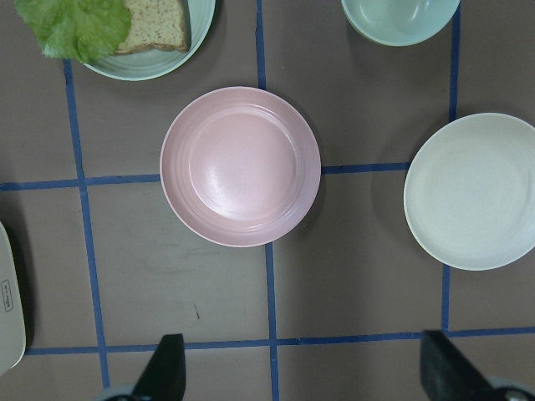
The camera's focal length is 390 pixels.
Which way and how far, on each of its three axes, should the hand travel to reach the pink plate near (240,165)?
2.0in left, then 2.7in up, then 14.0in forward
